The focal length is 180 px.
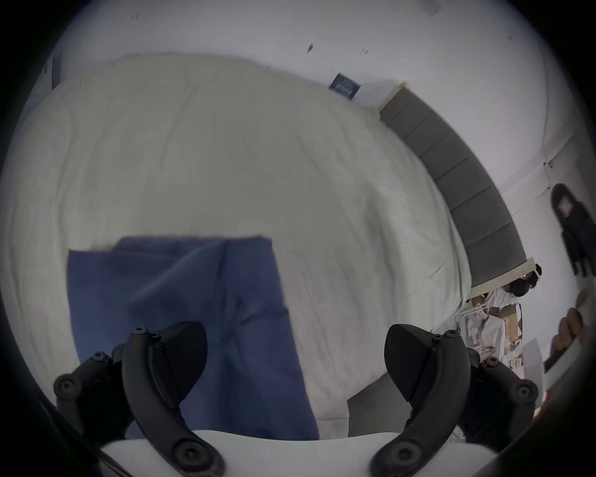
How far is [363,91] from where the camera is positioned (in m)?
0.816

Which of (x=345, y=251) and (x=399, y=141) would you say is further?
(x=399, y=141)

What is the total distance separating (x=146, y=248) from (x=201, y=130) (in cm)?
20.3

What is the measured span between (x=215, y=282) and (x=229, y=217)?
0.255 ft

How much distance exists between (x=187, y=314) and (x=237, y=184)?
0.547ft

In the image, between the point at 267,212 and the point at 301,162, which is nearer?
the point at 267,212

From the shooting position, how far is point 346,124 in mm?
495

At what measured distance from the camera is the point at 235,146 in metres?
0.241

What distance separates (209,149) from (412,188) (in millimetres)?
598

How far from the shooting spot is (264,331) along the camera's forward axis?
0.164 meters

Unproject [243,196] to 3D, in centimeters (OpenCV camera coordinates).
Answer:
(-7.1, -5.6, 21.6)

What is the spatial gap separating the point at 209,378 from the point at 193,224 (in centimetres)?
15.9

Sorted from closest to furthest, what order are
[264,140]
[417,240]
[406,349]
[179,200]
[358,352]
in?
[406,349], [179,200], [358,352], [264,140], [417,240]

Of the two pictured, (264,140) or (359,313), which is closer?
(359,313)

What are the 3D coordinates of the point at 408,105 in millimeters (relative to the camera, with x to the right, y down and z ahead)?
(624, -761, 681)

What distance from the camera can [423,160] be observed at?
2.142 feet

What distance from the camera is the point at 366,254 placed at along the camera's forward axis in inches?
11.14

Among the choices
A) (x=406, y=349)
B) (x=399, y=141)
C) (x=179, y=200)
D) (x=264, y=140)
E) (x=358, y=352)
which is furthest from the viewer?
(x=399, y=141)

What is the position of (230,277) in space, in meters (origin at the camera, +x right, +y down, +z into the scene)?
(-0.069, 0.039, 0.171)

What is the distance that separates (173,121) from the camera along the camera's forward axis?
0.201m

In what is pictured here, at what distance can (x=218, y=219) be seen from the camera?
189 millimetres

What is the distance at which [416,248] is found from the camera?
381mm
